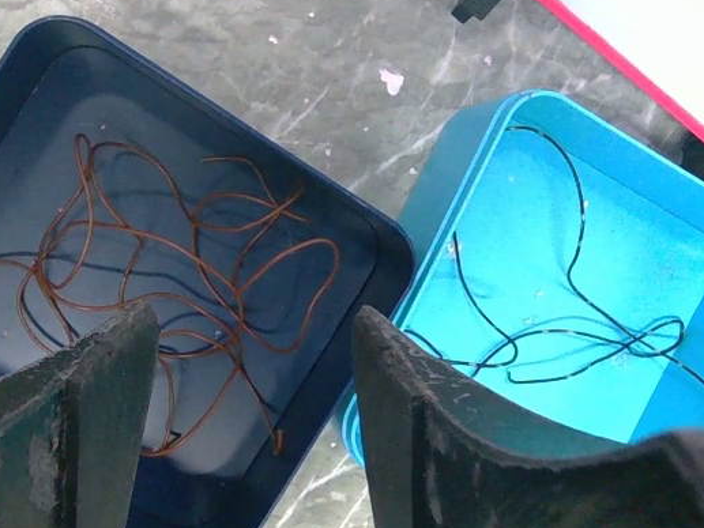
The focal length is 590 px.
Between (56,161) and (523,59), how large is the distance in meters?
0.241

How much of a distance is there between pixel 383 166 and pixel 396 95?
0.036 m

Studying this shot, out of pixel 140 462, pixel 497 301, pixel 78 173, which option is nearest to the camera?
pixel 78 173

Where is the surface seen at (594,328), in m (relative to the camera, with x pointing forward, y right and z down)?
(0.345, 0.133, 0.035)

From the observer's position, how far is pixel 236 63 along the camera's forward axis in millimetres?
275

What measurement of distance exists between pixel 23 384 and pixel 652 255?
1.126 feet

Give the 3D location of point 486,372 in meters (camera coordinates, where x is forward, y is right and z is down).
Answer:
(0.330, 0.071, 0.058)

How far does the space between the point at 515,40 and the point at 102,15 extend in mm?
207

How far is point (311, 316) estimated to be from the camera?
30.0 cm

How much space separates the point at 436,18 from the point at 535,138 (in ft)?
0.267

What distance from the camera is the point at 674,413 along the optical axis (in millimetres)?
344

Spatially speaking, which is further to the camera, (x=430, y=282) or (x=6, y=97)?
(x=430, y=282)

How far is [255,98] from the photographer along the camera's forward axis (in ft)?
0.919

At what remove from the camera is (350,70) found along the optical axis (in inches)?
11.47

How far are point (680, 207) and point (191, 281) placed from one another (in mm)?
260

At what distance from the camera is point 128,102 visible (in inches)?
10.33

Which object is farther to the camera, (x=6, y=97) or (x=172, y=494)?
(x=172, y=494)

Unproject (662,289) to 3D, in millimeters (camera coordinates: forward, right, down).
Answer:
(355, 173, 14)

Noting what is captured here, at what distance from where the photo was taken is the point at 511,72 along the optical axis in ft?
1.033

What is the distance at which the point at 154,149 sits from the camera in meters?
0.269

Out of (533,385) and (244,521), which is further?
(533,385)

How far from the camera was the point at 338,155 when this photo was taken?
295mm

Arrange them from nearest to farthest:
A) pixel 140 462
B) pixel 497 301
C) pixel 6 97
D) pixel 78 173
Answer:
pixel 6 97 → pixel 78 173 → pixel 140 462 → pixel 497 301
